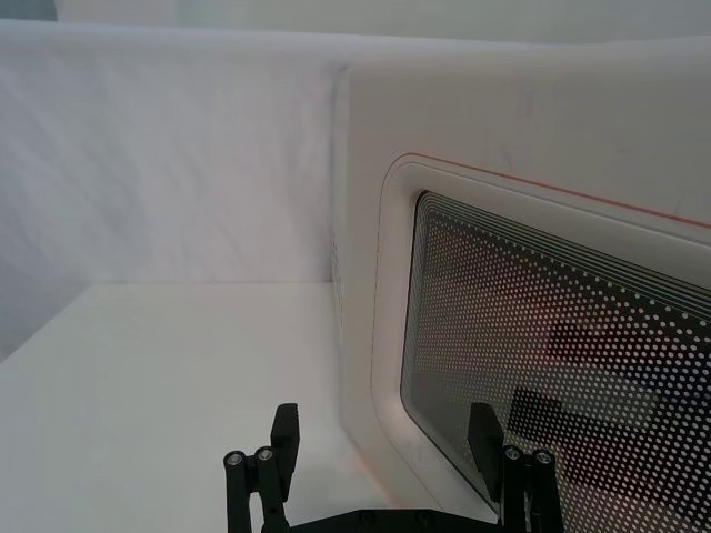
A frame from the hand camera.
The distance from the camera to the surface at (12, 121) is 18 inches.
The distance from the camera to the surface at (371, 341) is 10 inches.
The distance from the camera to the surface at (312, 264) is 22 inches.
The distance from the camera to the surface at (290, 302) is 20 inches.
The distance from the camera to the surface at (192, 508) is 10 inches.
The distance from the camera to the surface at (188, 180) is 20 inches.
